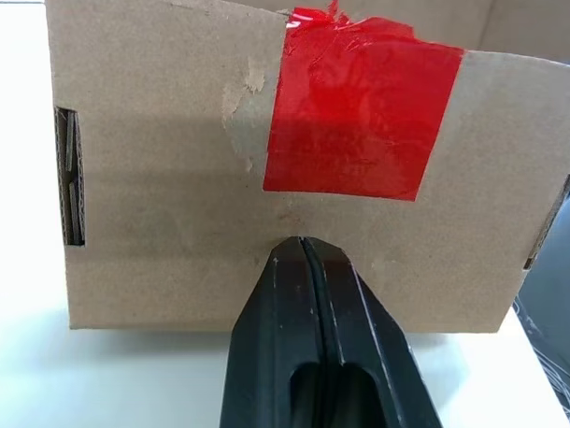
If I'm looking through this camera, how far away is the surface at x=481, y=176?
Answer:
9.7cm.
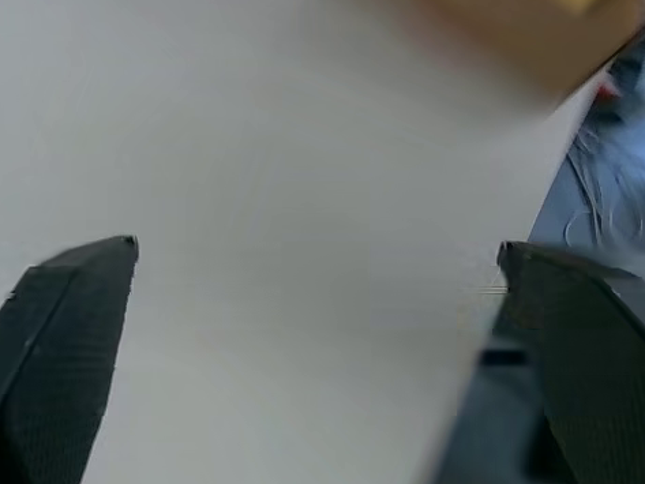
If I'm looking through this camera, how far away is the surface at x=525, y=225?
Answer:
25.4cm.
